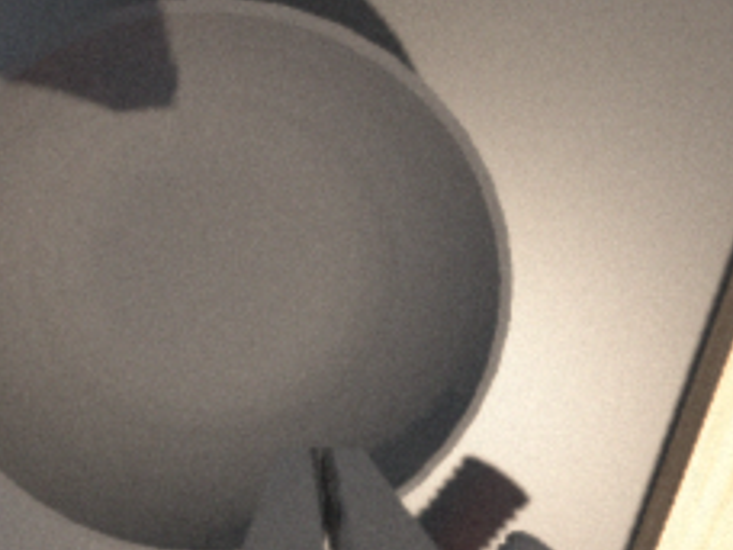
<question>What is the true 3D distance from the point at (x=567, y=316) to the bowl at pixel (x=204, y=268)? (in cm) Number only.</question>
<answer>10.5</answer>
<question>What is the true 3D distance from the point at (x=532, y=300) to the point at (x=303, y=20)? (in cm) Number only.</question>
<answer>10.8</answer>
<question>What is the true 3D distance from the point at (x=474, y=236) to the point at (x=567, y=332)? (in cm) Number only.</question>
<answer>5.8</answer>
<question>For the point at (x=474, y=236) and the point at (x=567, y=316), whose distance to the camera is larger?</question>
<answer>point at (x=567, y=316)</answer>
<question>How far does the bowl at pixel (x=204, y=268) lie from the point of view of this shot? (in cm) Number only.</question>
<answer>20.7</answer>
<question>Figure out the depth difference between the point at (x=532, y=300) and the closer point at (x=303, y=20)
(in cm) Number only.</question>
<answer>6.6</answer>
